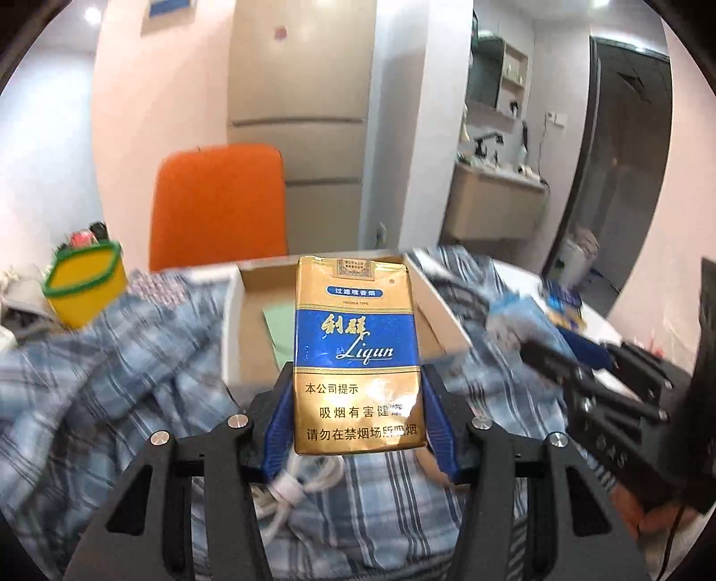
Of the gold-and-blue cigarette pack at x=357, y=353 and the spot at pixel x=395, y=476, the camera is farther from the spot at pixel x=395, y=476.
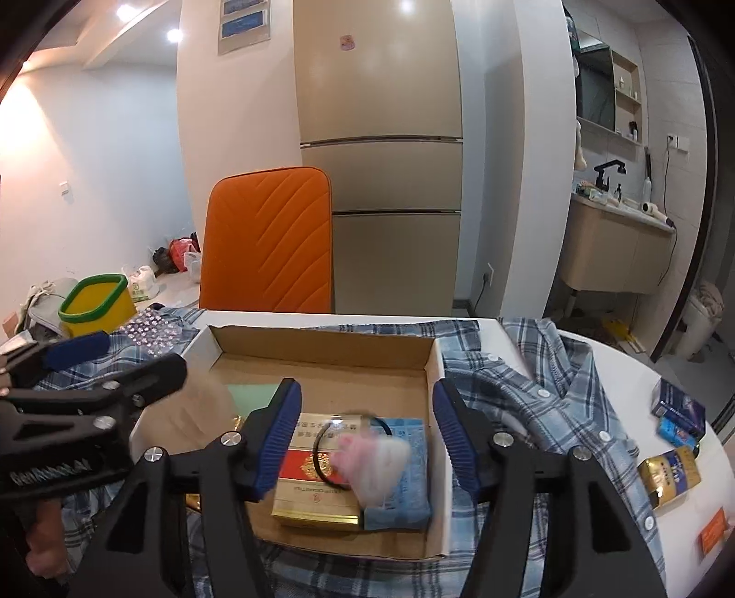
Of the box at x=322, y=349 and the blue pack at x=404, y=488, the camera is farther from the box.
